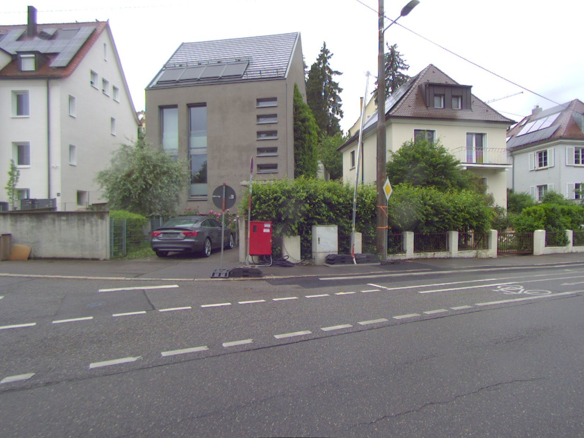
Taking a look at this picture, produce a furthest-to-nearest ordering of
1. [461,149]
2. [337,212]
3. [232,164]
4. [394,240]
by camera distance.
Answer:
[461,149]
[232,164]
[394,240]
[337,212]

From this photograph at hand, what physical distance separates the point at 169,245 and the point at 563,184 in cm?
3392

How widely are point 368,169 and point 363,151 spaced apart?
164 cm

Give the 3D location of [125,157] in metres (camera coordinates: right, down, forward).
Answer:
(-6.73, -2.39, 14.62)

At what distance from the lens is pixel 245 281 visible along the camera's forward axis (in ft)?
27.5

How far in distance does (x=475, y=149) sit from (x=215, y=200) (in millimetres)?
20824

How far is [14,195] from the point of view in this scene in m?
22.4

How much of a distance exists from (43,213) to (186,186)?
26.7ft

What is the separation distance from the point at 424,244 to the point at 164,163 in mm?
11229

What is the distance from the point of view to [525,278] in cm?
932

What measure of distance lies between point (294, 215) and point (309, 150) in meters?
12.6

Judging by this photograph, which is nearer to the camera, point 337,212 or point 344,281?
point 344,281

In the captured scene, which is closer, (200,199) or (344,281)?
(344,281)

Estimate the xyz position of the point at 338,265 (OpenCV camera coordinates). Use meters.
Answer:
(1.43, 1.35, 10.97)

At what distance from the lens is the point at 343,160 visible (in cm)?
3284

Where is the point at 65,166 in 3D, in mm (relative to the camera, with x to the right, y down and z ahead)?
(-14172, -3170, 22599)

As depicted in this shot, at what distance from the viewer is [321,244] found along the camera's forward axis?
1140cm

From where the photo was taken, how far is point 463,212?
14791 millimetres

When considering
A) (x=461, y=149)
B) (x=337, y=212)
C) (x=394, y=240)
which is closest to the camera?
(x=337, y=212)

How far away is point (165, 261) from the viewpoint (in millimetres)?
10989

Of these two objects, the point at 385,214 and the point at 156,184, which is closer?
the point at 385,214

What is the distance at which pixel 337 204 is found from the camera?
12.1 meters

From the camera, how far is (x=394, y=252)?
1316 centimetres
